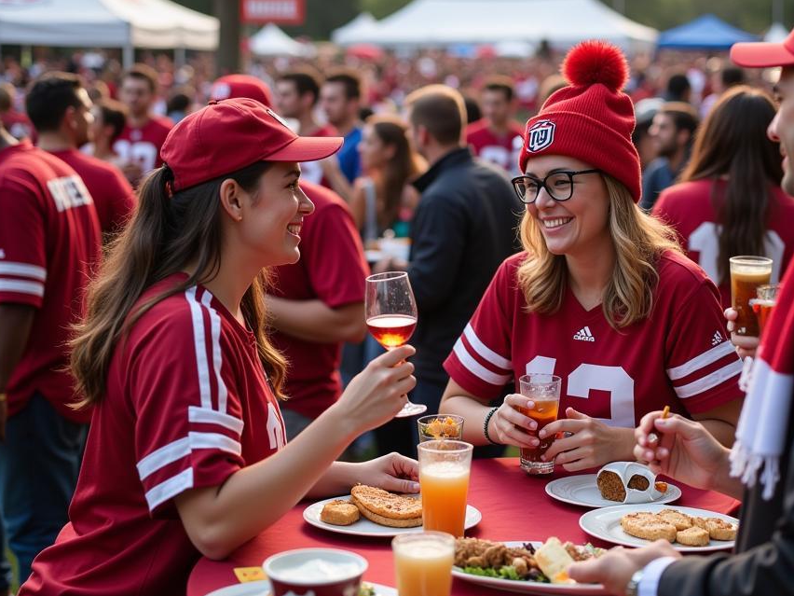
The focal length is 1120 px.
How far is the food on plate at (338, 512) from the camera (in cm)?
287.7
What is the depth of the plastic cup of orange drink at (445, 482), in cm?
266.6
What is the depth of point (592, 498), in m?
3.125
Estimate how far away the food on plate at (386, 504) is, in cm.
291.4
